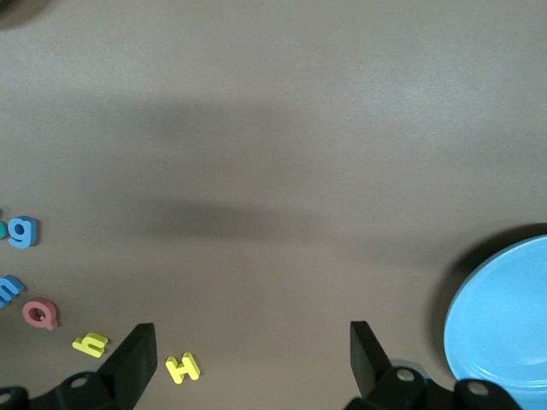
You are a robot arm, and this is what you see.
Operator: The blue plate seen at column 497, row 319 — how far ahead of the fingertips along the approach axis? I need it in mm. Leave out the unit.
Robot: 148
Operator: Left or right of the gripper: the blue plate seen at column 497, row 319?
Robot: right
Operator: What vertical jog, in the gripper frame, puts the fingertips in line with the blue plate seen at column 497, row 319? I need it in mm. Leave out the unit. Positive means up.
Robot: -70
